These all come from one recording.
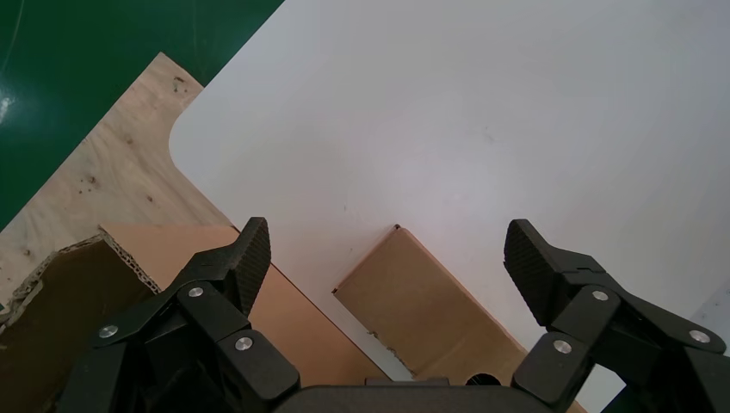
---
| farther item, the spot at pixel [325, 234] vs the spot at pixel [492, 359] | The spot at pixel [325, 234] |
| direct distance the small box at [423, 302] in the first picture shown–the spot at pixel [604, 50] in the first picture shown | 38 cm |
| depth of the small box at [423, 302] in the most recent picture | 19 cm |
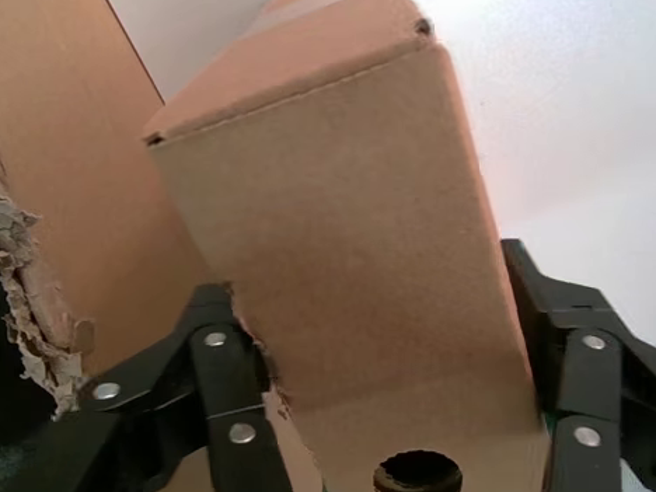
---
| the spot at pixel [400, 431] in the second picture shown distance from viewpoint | 14 cm |
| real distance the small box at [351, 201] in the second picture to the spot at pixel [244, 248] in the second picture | 2 cm |
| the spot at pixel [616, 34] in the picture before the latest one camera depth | 40 cm |
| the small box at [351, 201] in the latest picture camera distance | 11 cm |
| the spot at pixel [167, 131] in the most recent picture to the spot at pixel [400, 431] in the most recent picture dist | 8 cm |
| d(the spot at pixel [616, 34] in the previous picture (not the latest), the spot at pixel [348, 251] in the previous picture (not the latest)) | 37 cm |
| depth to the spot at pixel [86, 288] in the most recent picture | 20 cm |
